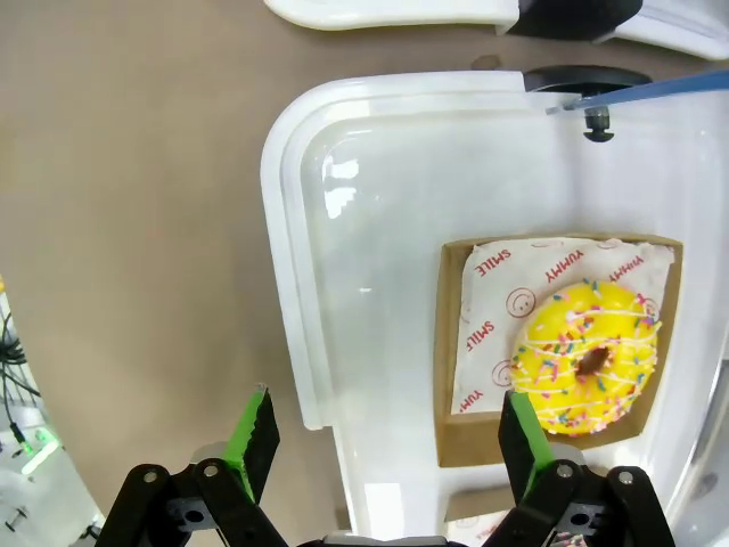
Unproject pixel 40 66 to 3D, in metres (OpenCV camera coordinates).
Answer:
(-0.219, -0.145, 0.187)

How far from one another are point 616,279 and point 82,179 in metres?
0.33

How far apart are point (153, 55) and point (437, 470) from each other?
315mm

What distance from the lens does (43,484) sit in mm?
366

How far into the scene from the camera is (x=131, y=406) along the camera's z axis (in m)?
0.26

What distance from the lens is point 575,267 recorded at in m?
0.21

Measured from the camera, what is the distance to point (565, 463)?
9.1 cm

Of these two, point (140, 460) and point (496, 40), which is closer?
point (496, 40)

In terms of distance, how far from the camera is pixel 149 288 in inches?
9.04

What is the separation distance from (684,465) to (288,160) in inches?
14.81

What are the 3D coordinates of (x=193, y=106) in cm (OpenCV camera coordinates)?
(-9.4, -9.6, 19.9)

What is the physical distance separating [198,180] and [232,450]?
157mm

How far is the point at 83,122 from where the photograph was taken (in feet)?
0.66

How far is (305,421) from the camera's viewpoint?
222 mm

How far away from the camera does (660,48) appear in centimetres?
17.7

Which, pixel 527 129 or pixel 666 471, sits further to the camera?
pixel 666 471

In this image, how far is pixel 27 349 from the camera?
247 millimetres

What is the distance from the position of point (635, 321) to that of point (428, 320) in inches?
4.53

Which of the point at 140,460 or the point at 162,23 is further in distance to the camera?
the point at 140,460

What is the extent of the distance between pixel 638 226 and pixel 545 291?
73 mm

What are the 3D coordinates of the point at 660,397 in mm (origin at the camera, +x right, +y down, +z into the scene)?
(217, 84, 242)
